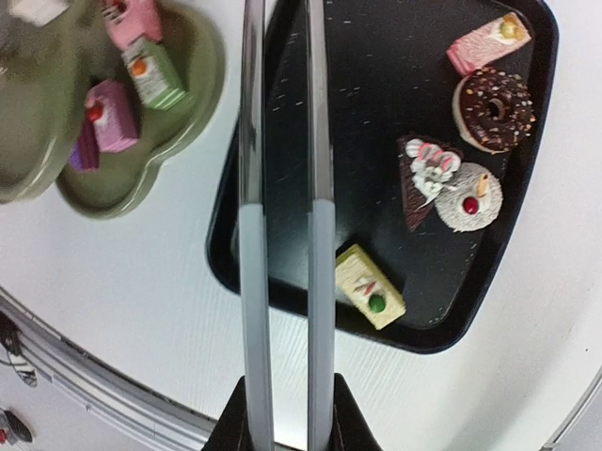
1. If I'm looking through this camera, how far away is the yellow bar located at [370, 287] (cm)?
Around 23.6 centimetres.
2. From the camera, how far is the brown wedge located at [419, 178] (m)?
It's about 0.217 metres away.
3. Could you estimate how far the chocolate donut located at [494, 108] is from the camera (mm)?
Looks like 216 millimetres.
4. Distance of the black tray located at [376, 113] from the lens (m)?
That's 0.248 metres.
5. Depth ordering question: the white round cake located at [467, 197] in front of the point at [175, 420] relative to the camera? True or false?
True.
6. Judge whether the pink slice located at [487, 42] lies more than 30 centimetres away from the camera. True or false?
False.
